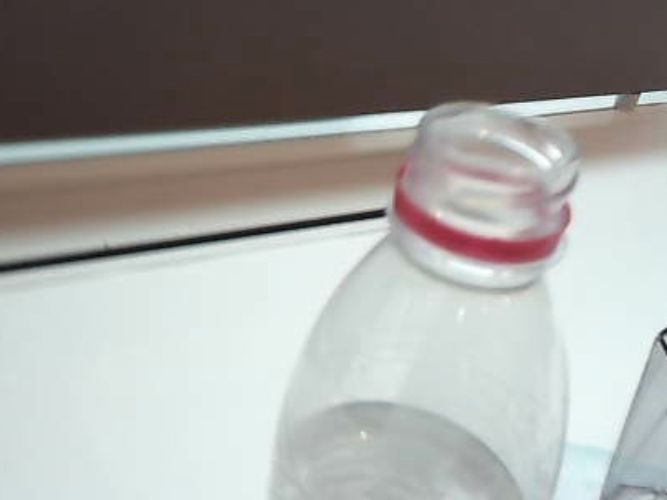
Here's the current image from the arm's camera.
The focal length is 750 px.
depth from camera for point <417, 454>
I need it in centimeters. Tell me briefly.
The camera is separated from point <417, 454> by 14.3 cm.
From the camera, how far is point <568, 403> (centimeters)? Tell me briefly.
The range from the camera to point <568, 403> is 41.4 cm.
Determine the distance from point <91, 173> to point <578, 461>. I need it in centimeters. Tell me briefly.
The straight-line distance between point <91, 173> and point <578, 461> is 38.8 cm.
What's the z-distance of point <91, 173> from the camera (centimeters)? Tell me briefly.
The camera is separated from point <91, 173> by 55.9 cm.
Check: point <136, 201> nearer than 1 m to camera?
yep
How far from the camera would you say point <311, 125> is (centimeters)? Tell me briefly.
Point <311, 125> sits 69.1 cm from the camera.
